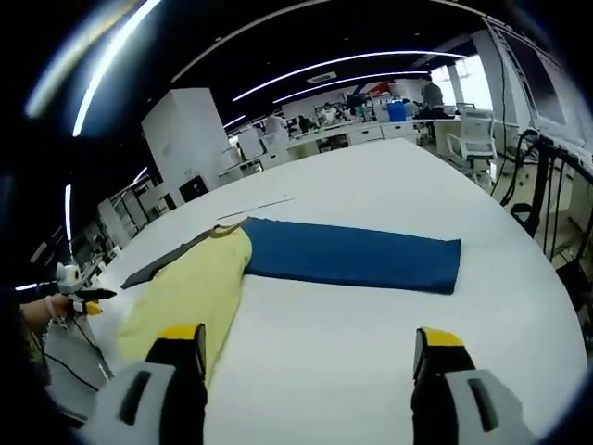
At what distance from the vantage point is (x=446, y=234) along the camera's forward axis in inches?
8.97

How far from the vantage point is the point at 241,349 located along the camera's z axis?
0.604 ft

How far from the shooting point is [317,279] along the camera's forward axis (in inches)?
9.74

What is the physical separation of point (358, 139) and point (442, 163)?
1.853 metres

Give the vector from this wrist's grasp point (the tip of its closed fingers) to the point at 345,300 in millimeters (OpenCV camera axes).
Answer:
(29, 16, 77)

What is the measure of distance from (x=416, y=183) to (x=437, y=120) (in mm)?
2139

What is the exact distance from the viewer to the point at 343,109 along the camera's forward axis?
16.270ft

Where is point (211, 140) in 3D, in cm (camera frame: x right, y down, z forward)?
(-161.0, -159.5, 268.7)

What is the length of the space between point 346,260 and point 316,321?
97 millimetres

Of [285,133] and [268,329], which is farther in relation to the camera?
[285,133]

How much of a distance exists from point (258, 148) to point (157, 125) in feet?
6.383

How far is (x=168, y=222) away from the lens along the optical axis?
103.3 centimetres

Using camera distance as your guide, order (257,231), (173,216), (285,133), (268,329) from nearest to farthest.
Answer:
(268,329), (257,231), (173,216), (285,133)

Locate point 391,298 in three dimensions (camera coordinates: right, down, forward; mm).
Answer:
(87, 66, 184)

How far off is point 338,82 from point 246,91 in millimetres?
2843

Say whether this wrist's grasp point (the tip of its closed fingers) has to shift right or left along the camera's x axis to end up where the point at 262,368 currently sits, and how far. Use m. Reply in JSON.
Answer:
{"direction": "left", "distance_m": 0.057}

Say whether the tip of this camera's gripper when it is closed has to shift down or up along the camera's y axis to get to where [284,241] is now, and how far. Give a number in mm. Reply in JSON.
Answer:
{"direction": "up", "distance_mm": 45}

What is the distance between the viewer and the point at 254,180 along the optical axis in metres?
0.987

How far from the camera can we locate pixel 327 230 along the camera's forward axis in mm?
338

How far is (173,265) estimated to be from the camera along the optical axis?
0.428m

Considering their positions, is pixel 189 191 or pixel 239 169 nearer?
pixel 189 191

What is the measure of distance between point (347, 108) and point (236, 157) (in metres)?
4.150

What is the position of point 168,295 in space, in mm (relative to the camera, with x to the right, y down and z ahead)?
(-294, 124, 319)

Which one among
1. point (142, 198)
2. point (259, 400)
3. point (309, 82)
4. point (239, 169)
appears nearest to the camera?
point (259, 400)

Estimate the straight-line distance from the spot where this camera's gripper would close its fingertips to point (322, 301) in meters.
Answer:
0.089

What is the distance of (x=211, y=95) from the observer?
2696 millimetres

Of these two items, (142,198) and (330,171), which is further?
(142,198)
